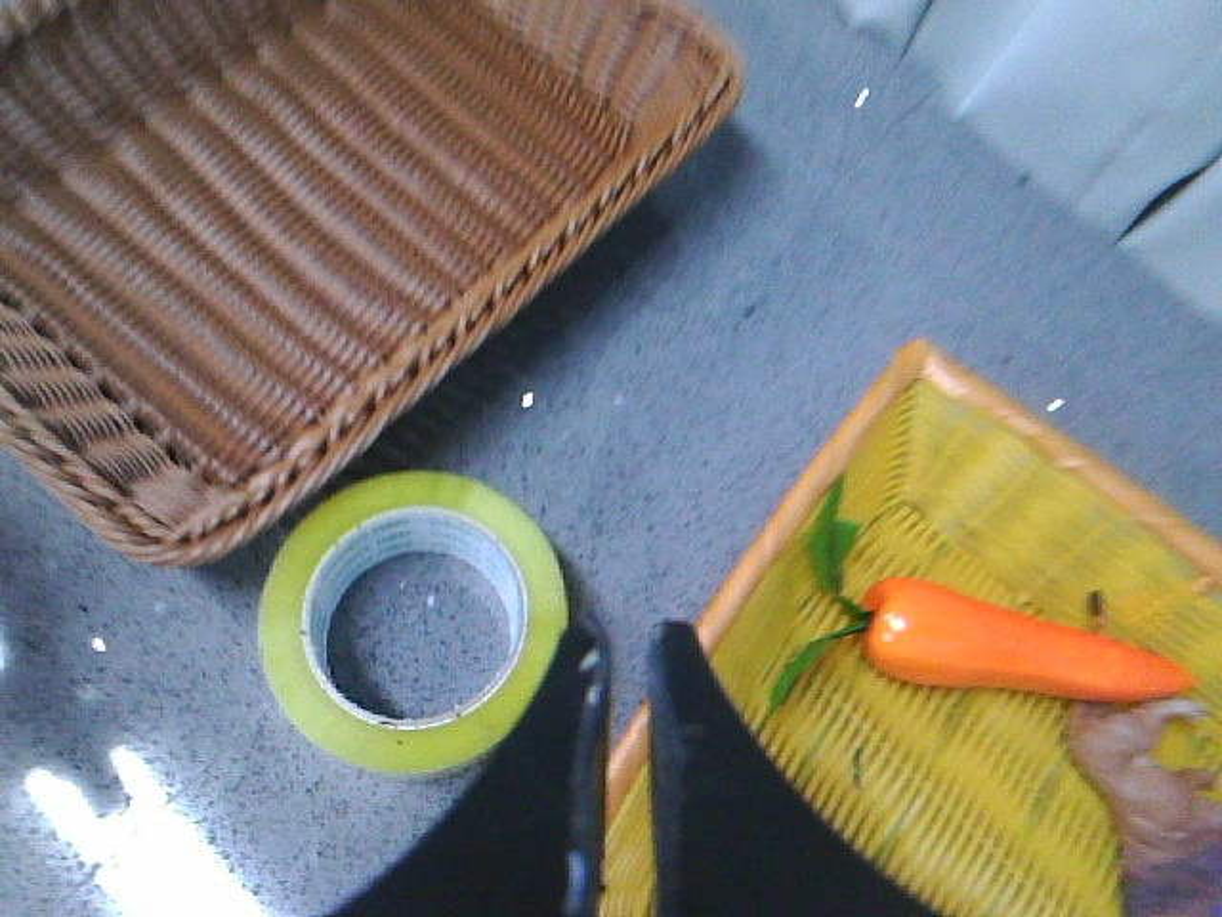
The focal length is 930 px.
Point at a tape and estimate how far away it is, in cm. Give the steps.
Pixel: (388, 516)
Edges: (340, 755), (477, 481)
Apparent span = sqrt((477 - 340)^2 + (755 - 481)^2) = 306 px
True span ≈ 11.0 cm
Depth = focal length * true span / apparent span = 930 * 11.0 / 306 = 33.4 cm
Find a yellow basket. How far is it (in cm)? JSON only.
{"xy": [957, 788], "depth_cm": 38.3}
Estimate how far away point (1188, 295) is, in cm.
51.2
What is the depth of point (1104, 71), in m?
0.444
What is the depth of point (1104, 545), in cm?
39.0
